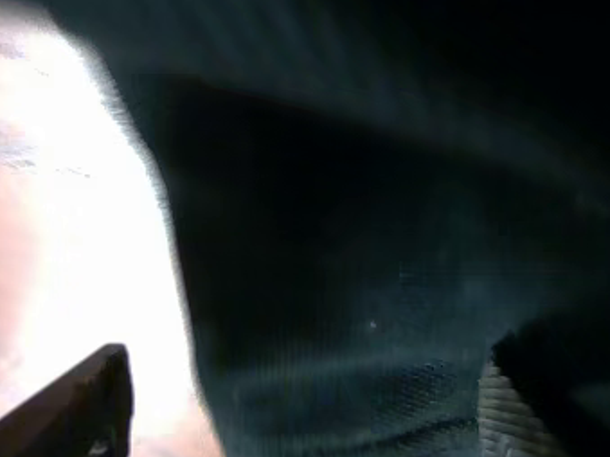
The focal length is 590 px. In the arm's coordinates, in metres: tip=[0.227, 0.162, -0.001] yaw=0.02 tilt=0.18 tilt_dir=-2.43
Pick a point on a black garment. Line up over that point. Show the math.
Black garment: pixel (511, 121)
Where the gripper would land: (316, 338)
Gap right in the picture ≈ 0.027 m
Gap up in the picture ≈ 0.043 m
Picture right, in the arm's axes = (cos(yaw), sin(yaw)) = (cos(0.02), sin(0.02)) = (1.000, 0.020)
Picture up, in the arm's axes = (-sin(yaw), cos(yaw)) = (-0.020, 1.000)
Move = gap right × picture right + gap up × picture up = 0.027 × (1.000, 0.020) + 0.043 × (-0.020, 1.000) = (0.026, 0.044) m
Target = tip + move = (0.227, 0.162) + (0.026, 0.044) = (0.253, 0.206) m
Length of the move = √(0.026² + 0.044²) = 0.051 m
Lined up to begin with (within 0.02 m)? 0.051 ≥ 0.02, so no
